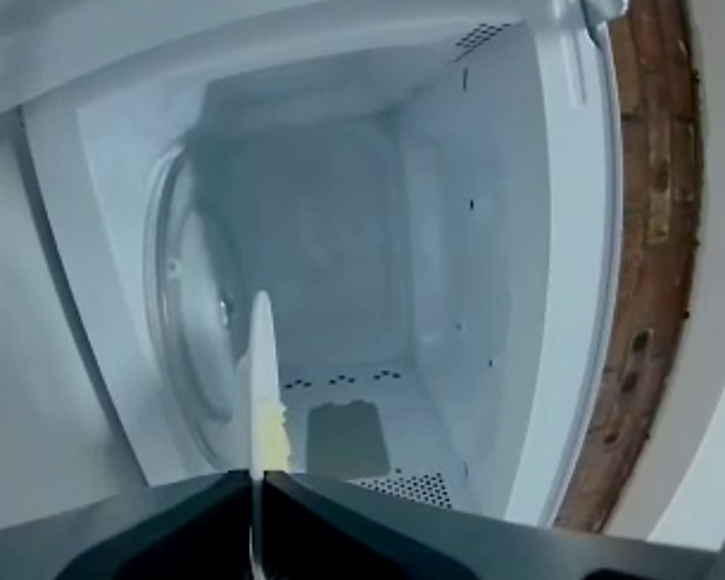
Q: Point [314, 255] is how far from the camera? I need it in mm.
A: 379 mm.
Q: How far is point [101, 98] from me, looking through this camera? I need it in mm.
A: 101 mm.
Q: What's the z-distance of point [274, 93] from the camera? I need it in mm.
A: 252 mm.
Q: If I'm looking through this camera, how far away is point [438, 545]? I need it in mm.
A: 64 mm.
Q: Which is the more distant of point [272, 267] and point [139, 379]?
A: Point [272, 267].
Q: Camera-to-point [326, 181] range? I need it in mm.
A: 360 mm.
